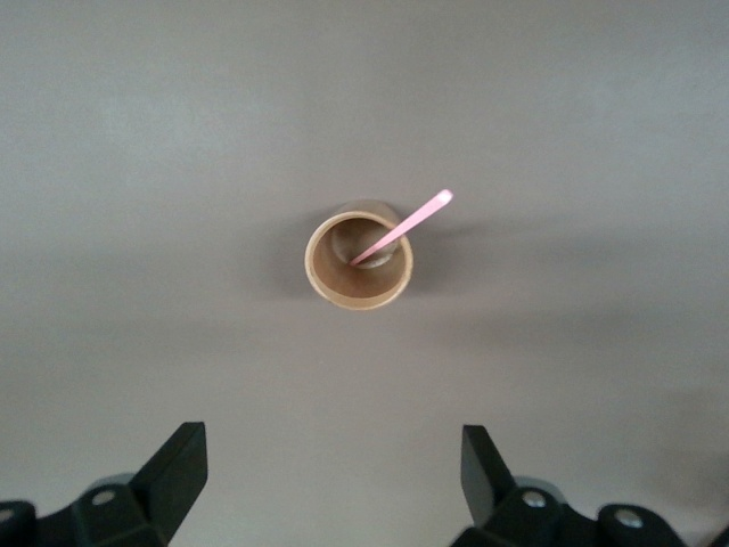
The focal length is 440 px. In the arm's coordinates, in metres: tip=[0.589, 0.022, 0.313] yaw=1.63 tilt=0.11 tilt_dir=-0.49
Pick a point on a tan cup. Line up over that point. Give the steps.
Tan cup: at (368, 285)
Where the gripper would land: (367, 291)
Error right in the image ≈ 0.000 m
Error up in the image ≈ -0.002 m
Image right, in the arm's axes = (cos(yaw), sin(yaw)) = (cos(1.63), sin(1.63)) = (-0.059, 0.998)
Image up, in the arm's axes = (-sin(yaw), cos(yaw)) = (-0.998, -0.059)
Move = error right * image right + error up * image up = 0.000 * (-0.059, 0.998) + (-0.002) * (-0.998, -0.059) = (0.002, 0.000) m
Target = tip + move = (0.589, 0.022) + (0.002, 0.000) = (0.591, 0.022) m
Length of the move = sqrt(0.002^2 + 0.000^2) = 0.002 m
Lined up before the move (within 0.02 m)? 0.002 < 0.02, so yes
